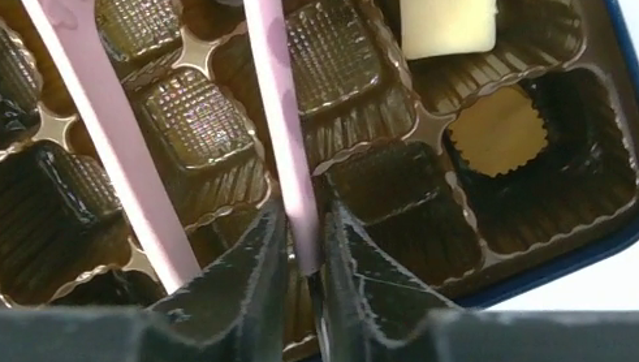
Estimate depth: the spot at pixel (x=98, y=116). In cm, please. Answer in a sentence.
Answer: The spot at pixel (x=98, y=116) is at a depth of 13.2 cm.
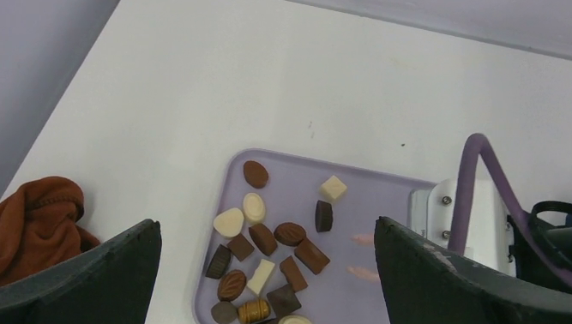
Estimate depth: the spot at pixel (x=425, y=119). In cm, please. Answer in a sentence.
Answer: The spot at pixel (x=425, y=119) is at a depth of 52.6 cm.
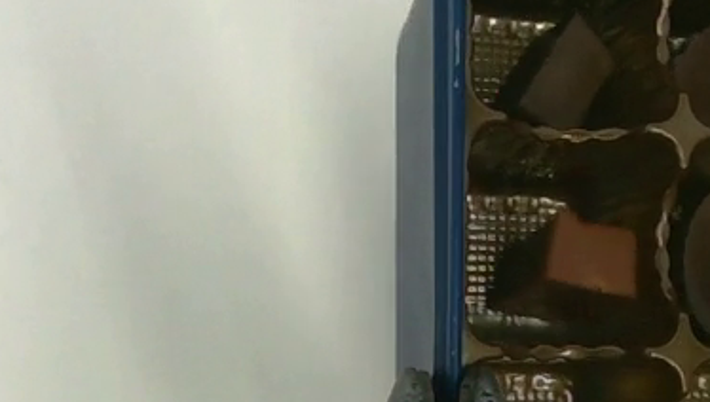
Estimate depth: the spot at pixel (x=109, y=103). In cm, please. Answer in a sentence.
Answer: The spot at pixel (x=109, y=103) is at a depth of 26.0 cm.
